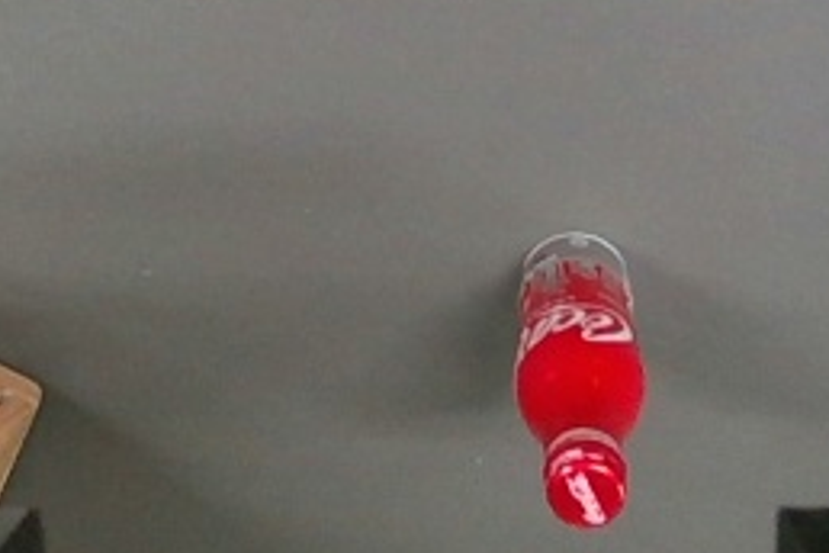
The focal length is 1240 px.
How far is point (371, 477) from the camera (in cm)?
62.8
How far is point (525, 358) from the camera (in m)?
0.490
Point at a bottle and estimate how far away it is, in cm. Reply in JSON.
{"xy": [576, 348], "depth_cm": 47.8}
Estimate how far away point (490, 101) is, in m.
0.578
